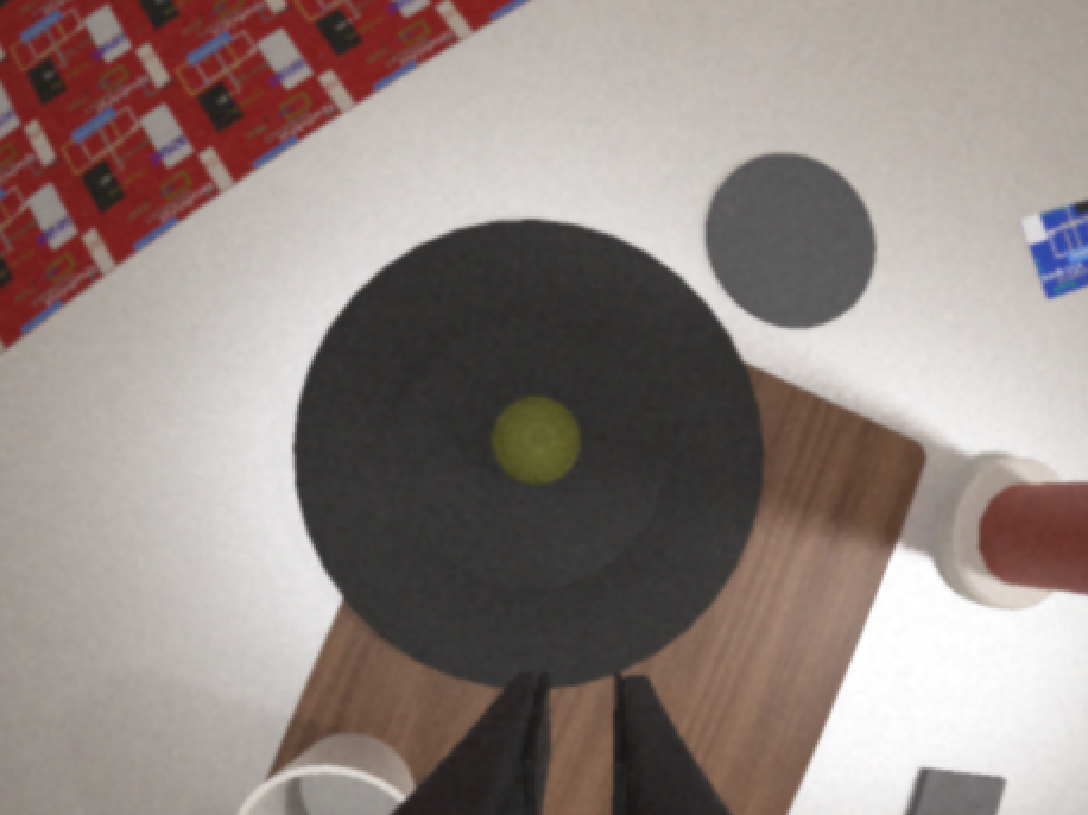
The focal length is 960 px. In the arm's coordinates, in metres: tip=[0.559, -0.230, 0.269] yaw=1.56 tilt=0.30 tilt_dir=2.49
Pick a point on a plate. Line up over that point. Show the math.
Plate: at (500, 540)
Going straight down, the gripper lands at: (487, 568)
Offset right in the picture: about 0.006 m
Offset up in the picture: about 0.014 m
Picture right, in the arm's axes = (cos(yaw), sin(yaw)) = (cos(1.56), sin(1.56)) = (0.011, 1.000)
Picture up, in the arm's axes = (-sin(yaw), cos(yaw)) = (-1.000, 0.011)
Move = offset right * picture right + offset up * picture up = 0.006 * (0.011, 1.000) + 0.014 * (-1.000, 0.011) = (-0.014, 0.006) m
New position = tip + move = (0.559, -0.230) + (-0.014, 0.006) = (0.545, -0.224) m
Length of the move = sqrt((-0.014)^2 + 0.006^2) = 0.015 m
Lined up before moving (within 0.02 m)? 0.015 < 0.02, so yes
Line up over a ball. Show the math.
Ball: at (535, 440)
Going straight down, the gripper lands at: (487, 568)
Offset right in the picture: about 0.018 m
Offset up in the picture: about 0.063 m
Picture right, in the arm's axes = (cos(yaw), sin(yaw)) = (cos(1.56), sin(1.56)) = (0.011, 1.000)
Picture up, in the arm's axes = (-sin(yaw), cos(yaw)) = (-1.000, 0.011)
Move = offset right * picture right + offset up * picture up = 0.018 * (0.011, 1.000) + 0.063 * (-1.000, 0.011) = (-0.063, 0.019) m
New position = tip + move = (0.559, -0.230) + (-0.063, 0.019) = (0.496, -0.211) m
Length of the move = sqrt((-0.063)^2 + 0.019^2) = 0.066 m
Lined up before moving (within 0.02 m)? 0.066 >= 0.02, so no
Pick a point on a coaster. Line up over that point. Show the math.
Coaster: at (789, 241)
Going straight down, the gripper lands at: (487, 568)
Offset right in the picture: about 0.161 m
Offset up in the picture: about 0.180 m
Picture right, in the arm's axes = (cos(yaw), sin(yaw)) = (cos(1.56), sin(1.56)) = (0.011, 1.000)
Picture up, in the arm's axes = (-sin(yaw), cos(yaw)) = (-1.000, 0.011)
Move = offset right * picture right + offset up * picture up = 0.161 * (0.011, 1.000) + 0.180 * (-1.000, 0.011) = (-0.178, 0.163) m
New position = tip + move = (0.559, -0.230) + (-0.178, 0.163) = (0.381, -0.067) m
Length of the move = sqrt((-0.178)^2 + 0.163^2) = 0.241 m
Lined up before moving (within 0.02 m)? 0.241 >= 0.02, so no
